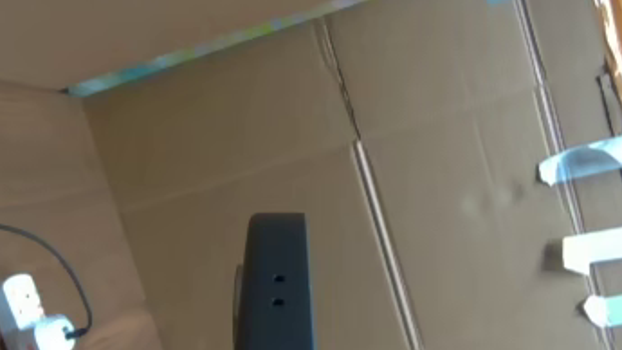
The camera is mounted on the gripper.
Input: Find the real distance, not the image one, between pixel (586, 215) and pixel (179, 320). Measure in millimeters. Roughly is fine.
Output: 714 mm.
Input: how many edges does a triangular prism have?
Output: A triangular prism has nine edges.
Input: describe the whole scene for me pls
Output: The view is mostly brown cardboard panels with creases and seams running across them, plus a strip of bluish-green tape along one edge. A dark grey part with two small holes sticks up from the bottom of the frame. There's a white plug-like item with a black cord at the lower left, and several pale strips stick in from the right.
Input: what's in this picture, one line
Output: A wrist or gripper camera view of creased brown cardboard, with a dark two-holed part in front, a white plug-like item with a black cord on the left and pale strips on the right.
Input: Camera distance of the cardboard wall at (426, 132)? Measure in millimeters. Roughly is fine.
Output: 981 mm.
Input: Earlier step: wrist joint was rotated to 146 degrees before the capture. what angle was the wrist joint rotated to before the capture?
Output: It was rotated to 146 degrees.
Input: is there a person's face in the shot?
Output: No, no face in view.
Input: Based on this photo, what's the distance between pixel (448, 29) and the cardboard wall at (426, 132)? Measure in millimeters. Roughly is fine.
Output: 166 mm.
